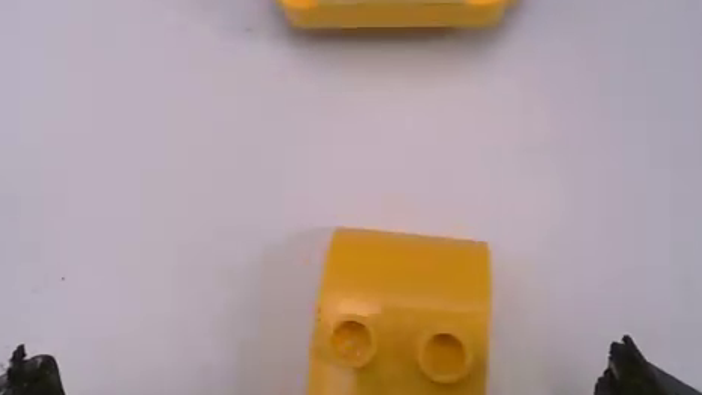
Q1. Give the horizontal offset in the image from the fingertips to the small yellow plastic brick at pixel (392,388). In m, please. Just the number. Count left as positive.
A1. -0.012

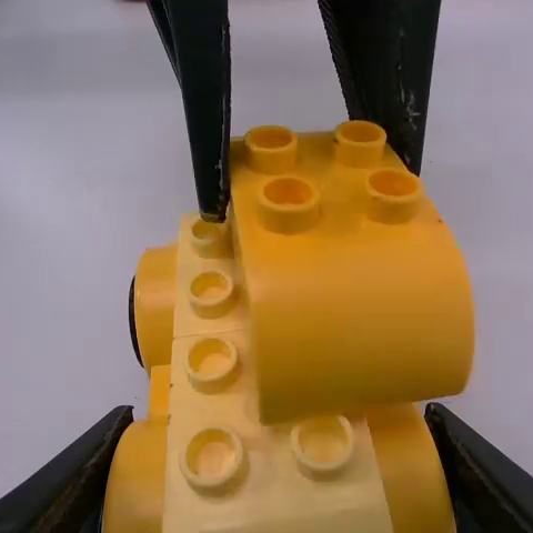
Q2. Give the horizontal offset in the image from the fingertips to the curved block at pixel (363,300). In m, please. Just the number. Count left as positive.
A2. -0.011

